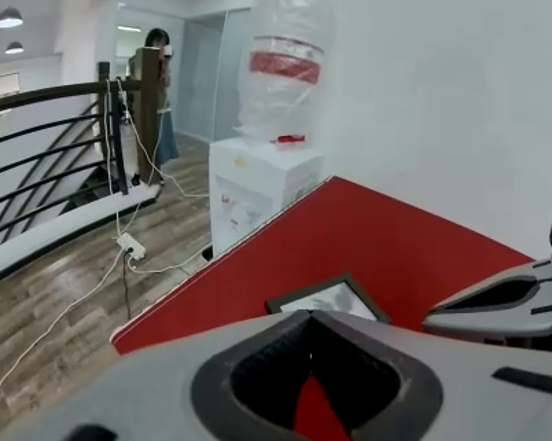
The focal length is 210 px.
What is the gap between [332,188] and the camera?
2.221 ft

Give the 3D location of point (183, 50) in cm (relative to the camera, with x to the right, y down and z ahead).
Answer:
(-202.6, -343.1, 339.4)

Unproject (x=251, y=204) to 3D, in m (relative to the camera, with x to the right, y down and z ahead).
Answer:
(-0.075, -0.051, 0.643)

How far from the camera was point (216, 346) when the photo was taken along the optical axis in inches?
2.81

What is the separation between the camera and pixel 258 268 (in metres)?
0.350

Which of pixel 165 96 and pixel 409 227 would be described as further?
pixel 165 96

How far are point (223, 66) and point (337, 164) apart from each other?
3588 millimetres

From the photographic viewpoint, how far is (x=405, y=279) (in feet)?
1.169

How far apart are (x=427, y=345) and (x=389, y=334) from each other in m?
0.017

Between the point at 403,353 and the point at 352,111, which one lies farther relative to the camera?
the point at 352,111

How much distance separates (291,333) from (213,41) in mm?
4527

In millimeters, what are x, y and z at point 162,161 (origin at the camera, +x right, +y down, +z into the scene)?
(-1138, -571, 1932)

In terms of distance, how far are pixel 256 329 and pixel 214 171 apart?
65.3 cm

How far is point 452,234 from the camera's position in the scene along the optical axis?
0.531 meters

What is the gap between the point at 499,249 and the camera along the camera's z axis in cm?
48.6

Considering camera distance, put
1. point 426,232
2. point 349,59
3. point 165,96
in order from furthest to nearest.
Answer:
point 165,96, point 349,59, point 426,232

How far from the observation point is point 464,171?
1.691ft

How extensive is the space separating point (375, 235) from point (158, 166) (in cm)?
203.6

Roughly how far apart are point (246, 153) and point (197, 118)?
13.195 ft

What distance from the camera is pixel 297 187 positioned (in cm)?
64.3

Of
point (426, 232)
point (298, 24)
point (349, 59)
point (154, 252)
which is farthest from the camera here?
point (154, 252)

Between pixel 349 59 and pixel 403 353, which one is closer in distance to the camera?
pixel 403 353

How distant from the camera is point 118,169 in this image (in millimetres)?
1559
